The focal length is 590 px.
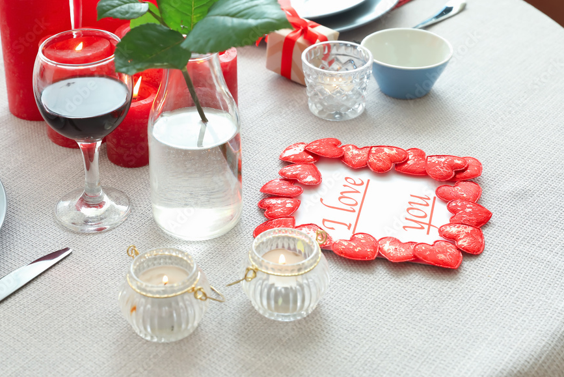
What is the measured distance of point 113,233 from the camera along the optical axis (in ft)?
2.32

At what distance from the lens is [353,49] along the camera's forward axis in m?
0.94

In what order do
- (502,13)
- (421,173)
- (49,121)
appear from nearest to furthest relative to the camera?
(49,121) → (421,173) → (502,13)

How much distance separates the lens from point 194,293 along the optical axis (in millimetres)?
552

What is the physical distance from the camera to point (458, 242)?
69 cm

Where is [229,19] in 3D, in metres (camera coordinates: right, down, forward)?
(-0.05, -0.15, 0.51)

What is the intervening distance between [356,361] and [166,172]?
0.29 metres

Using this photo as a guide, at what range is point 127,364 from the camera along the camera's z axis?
1.82 ft

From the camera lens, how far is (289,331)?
23.4 inches

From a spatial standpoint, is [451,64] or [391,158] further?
[451,64]

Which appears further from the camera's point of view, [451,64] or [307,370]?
[451,64]

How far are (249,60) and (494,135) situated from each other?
446 millimetres

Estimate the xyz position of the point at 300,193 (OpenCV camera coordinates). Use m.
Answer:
(0.02, 0.01, 0.76)

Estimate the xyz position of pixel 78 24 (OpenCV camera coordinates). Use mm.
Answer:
(-284, -228, 816)

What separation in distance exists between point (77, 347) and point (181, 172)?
0.70ft

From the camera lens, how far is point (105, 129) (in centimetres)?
66

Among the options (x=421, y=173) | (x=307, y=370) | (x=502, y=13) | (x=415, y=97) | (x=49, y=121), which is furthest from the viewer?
(x=502, y=13)

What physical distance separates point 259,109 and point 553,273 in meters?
0.49

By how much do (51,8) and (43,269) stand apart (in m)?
0.37

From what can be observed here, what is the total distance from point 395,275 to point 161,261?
259 mm

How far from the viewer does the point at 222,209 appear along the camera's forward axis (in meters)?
0.69

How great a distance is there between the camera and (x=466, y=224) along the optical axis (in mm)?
721
